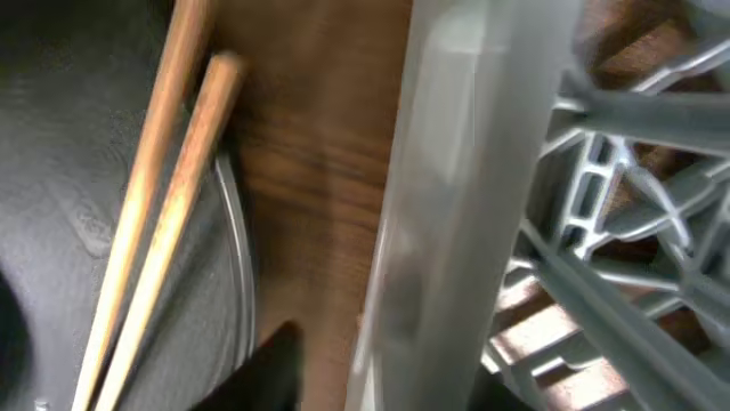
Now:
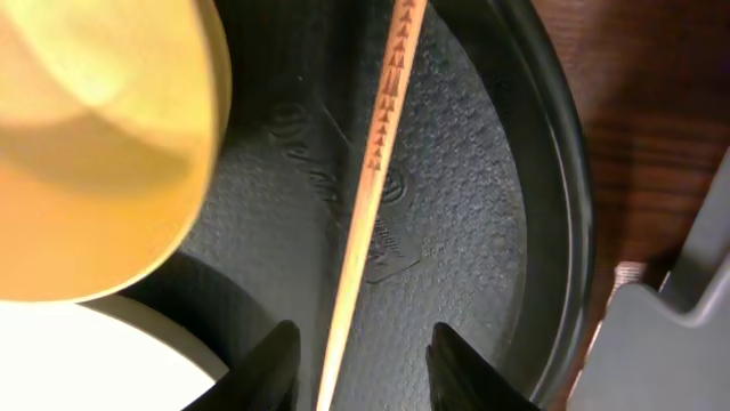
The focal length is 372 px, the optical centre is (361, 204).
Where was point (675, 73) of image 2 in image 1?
[352, 92]
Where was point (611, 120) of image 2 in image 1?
[301, 126]
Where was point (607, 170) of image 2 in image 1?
[303, 174]
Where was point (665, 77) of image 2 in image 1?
[344, 94]
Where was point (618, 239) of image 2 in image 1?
[324, 247]
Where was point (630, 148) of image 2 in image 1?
[322, 156]
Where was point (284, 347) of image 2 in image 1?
on the gripper
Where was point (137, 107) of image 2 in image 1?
out of view
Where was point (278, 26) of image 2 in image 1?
out of view
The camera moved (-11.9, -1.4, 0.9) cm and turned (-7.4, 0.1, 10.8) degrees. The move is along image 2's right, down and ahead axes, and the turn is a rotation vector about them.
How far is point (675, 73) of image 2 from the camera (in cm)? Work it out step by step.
Match in image 1: (352, 92)
Lens distortion: small
With the camera's turn undone = (352, 92) rotated by (7.4, -0.1, -10.8) degrees = (324, 41)
Disparity in x = 324 - 675 = -351 px
Pixels from centre = 324 - 361 = -37 px
Depth = (focal length * move right - pixels from centre * move ahead) / disparity = (372 * (-11.9) - (-37) * 0.9) / (-351) = (-4426.8 - (-33.3)) / (-351) = -4393.5 / (-351) = 12.5 cm
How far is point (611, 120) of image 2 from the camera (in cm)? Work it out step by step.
Match in image 1: (301, 126)
Lens distortion: small
With the camera's turn undone = (301, 126) rotated by (7.4, -0.1, -10.8) degrees = (280, 88)
Disparity in x = 280 - 611 = -331 px
Pixels from centre = 280 - 361 = -81 px
Depth = (focal length * move right - pixels from centre * move ahead) / disparity = (372 * (-11.9) - (-81) * 0.9) / (-331) = (-4426.8 - (-72.9)) / (-331) = -4353.9 / (-331) = 13.2 cm
